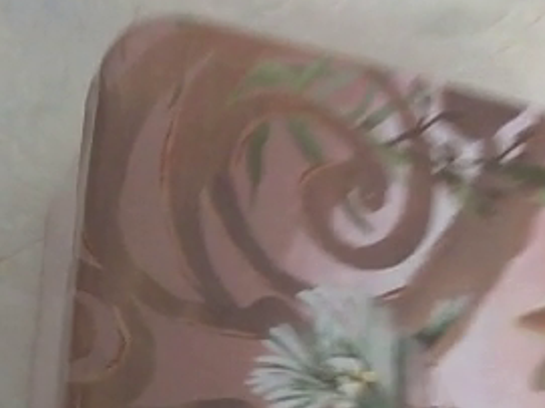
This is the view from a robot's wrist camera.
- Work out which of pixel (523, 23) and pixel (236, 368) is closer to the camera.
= pixel (236, 368)
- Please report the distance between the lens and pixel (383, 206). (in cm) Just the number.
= 14.0
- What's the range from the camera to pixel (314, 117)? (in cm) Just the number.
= 13.9
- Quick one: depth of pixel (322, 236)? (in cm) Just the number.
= 13.4
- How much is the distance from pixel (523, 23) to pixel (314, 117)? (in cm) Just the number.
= 18.7
